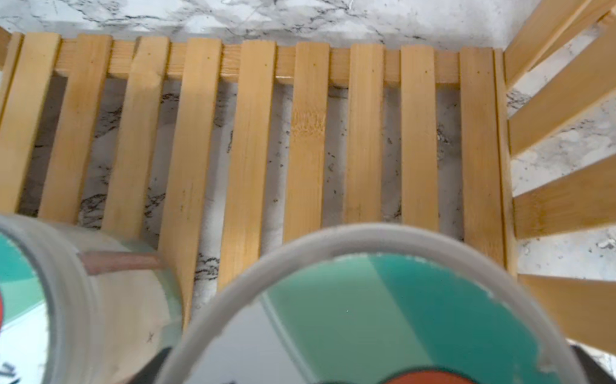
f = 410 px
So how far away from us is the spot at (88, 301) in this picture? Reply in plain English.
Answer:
From where the picture was taken, the spot at (88, 301) is about 14.4 cm away.
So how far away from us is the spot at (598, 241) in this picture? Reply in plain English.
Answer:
From where the picture was taken, the spot at (598, 241) is about 21.7 cm away.
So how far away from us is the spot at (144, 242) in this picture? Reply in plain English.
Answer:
From where the picture was taken, the spot at (144, 242) is about 22.6 cm away.
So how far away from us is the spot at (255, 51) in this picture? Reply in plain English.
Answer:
From where the picture was taken, the spot at (255, 51) is about 23.3 cm away.
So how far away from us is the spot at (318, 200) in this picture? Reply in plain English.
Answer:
From where the picture was taken, the spot at (318, 200) is about 21.6 cm away.
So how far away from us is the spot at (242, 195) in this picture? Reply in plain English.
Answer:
From where the picture was taken, the spot at (242, 195) is about 22.1 cm away.
